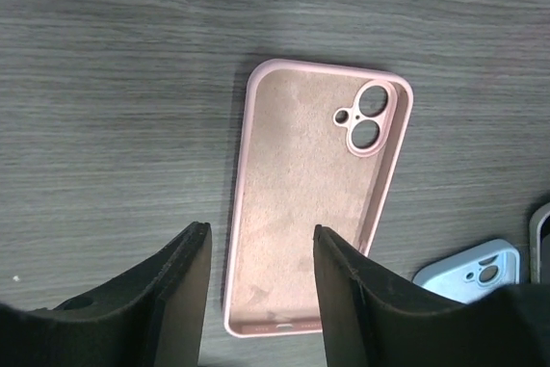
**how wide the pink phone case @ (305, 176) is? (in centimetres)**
~8.5 cm

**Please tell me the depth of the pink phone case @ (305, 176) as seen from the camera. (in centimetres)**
~20.2 cm

